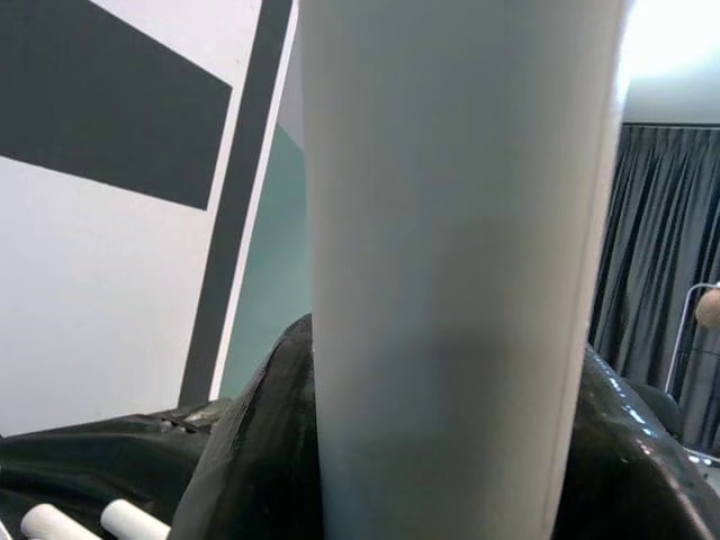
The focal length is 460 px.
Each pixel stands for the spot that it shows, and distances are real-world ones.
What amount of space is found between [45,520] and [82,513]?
0.033m

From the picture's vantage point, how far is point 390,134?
0.056 m

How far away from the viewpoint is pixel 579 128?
55 millimetres

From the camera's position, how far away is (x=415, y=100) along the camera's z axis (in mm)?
54

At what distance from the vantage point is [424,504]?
0.183 ft

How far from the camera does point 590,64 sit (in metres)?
0.053

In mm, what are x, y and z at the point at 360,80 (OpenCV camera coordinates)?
(-1, -24, 56)

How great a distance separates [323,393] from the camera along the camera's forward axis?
5.8 centimetres

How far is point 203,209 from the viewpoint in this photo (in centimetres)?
74.0

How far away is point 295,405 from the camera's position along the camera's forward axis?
2.38 inches

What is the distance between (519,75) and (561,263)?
2.4 centimetres

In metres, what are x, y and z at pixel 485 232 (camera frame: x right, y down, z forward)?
(0.015, -0.005, 0.057)

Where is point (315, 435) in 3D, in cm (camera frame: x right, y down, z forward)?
(-0.7, 2.1, 5.9)

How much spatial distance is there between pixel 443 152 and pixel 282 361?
0.122 ft

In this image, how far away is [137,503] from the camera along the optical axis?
0.414 m

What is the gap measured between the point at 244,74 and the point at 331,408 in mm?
778

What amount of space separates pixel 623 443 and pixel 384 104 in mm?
52
